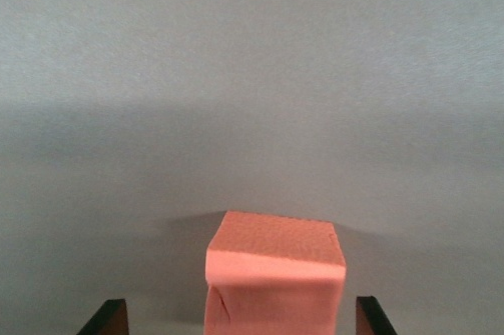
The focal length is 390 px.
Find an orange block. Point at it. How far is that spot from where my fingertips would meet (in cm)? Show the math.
Where the fingertips would meet: pixel (242, 303), depth ≈ 16.4 cm
Orange block: pixel (276, 268), depth ≈ 15.1 cm
Ahead = object depth − fingertip depth = 15.1 − 16.4 = -1.3 cm
Right of the fingertips ≈ 1.4 cm
Down from the fingertips ≈ -1.9 cm
Straight-line distance = √(ahead² + right² + down²) = √((-1.3)² + 1.4² + (-1.9)²) = 2.7 cm
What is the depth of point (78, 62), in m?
0.200
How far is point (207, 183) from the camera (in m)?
0.210
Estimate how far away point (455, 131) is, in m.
0.200
